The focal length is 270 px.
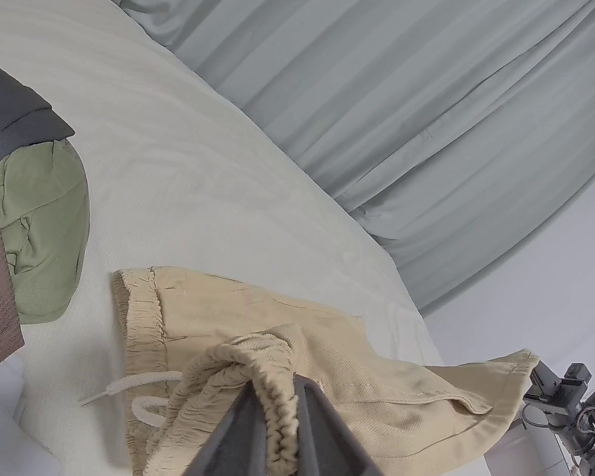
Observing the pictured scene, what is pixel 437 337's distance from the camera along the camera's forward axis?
1864 mm

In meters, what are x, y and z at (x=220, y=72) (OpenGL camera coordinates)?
(-0.286, 0.636, -0.898)

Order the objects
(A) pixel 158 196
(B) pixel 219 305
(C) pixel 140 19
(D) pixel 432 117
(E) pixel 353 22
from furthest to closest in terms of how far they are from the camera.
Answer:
(D) pixel 432 117, (E) pixel 353 22, (C) pixel 140 19, (A) pixel 158 196, (B) pixel 219 305

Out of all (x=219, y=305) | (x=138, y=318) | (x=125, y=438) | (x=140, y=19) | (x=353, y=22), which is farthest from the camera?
(x=353, y=22)

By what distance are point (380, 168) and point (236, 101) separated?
2.366 ft

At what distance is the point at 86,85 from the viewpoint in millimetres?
290

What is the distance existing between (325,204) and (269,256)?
2.253ft

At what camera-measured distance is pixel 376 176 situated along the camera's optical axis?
127.4 cm

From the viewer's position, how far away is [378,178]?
128.0 cm

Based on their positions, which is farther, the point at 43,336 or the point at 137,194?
the point at 137,194

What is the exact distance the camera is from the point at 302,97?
1.01 metres

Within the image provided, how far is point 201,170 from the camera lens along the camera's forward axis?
0.42 meters

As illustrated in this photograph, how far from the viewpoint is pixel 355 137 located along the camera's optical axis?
3.848 ft

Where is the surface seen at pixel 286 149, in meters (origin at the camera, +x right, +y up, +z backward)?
(-0.044, 0.392, -1.158)

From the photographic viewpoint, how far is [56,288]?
13.4 centimetres

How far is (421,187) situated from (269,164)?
0.91 metres

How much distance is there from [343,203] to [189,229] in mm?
1142

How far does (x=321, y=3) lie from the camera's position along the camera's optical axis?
2.560 feet

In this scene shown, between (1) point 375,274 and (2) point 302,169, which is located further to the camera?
(2) point 302,169

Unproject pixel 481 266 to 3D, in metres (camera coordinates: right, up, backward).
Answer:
(1.398, -0.208, -1.809)

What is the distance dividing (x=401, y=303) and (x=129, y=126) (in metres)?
1.07

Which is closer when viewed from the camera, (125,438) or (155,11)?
(125,438)

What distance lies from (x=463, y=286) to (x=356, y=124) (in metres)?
1.56
